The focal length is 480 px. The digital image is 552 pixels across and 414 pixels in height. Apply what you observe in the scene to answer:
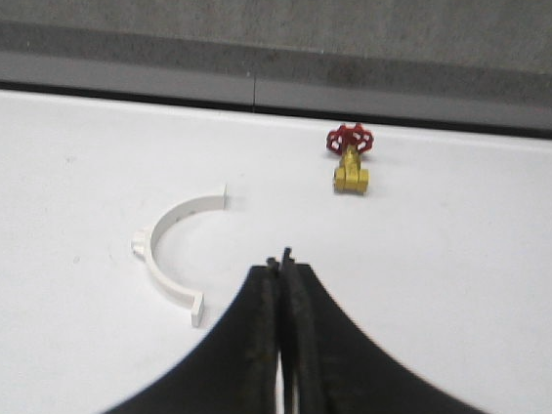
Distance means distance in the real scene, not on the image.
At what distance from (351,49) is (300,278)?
0.466 m

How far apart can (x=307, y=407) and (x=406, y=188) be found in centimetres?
46.6

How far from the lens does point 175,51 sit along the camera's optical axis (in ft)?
1.794

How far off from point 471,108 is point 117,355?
46.8 centimetres

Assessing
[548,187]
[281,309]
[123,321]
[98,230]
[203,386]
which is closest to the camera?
[203,386]

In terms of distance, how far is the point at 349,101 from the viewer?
582 mm

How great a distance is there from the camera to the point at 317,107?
1.949 ft

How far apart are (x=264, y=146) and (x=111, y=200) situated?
0.178 meters

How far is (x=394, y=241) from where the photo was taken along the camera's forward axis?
463 millimetres

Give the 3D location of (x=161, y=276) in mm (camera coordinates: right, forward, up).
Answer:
(-95, 400, -58)

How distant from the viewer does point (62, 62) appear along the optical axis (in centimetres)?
57.5

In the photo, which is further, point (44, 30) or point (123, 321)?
point (44, 30)

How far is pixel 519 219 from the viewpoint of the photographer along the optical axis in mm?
491

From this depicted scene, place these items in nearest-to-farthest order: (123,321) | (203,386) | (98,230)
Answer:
(203,386) → (123,321) → (98,230)

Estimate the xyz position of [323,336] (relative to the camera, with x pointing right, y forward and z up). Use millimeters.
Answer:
(9, 87, -23)

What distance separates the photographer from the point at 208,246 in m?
0.447

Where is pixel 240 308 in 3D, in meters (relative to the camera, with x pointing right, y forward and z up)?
(-0.008, 0.103, -0.022)

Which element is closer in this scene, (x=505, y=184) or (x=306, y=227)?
(x=306, y=227)

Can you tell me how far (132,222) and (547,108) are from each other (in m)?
0.486

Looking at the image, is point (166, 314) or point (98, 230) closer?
point (166, 314)

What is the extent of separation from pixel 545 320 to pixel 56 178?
0.478 m

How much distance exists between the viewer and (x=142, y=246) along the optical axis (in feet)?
1.421

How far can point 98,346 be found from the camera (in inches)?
14.71
